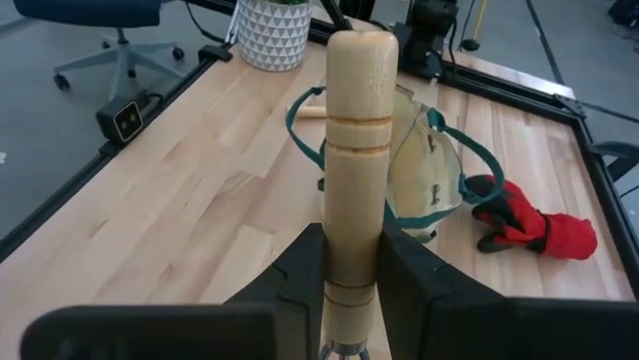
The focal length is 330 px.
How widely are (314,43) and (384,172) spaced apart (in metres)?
0.710

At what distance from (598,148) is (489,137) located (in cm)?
20.2

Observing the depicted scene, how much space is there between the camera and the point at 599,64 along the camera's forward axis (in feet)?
10.362

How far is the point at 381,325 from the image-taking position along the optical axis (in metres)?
0.358

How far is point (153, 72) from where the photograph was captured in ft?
5.993

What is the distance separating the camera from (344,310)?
100 millimetres

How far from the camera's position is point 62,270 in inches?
13.14

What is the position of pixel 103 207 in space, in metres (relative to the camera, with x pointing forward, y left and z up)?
(0.389, 0.257, -0.032)

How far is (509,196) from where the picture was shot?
41.2cm

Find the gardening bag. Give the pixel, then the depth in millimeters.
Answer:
(427, 162), 387 millimeters

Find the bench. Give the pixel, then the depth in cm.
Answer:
(197, 198), 41.9 cm

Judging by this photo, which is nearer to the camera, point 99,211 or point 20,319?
point 20,319

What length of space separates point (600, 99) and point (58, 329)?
11.883 ft

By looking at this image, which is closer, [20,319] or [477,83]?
[20,319]

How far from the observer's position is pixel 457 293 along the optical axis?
63mm

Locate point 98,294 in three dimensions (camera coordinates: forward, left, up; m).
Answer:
(0.326, 0.221, -0.114)

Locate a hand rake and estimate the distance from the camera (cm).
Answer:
[357, 147], 8.5 cm

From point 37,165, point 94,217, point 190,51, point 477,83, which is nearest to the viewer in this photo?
point 94,217

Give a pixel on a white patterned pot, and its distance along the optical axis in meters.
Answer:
[271, 31], 0.567 meters

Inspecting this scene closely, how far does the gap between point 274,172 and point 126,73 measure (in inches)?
64.24

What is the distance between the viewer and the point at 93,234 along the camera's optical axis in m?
0.364
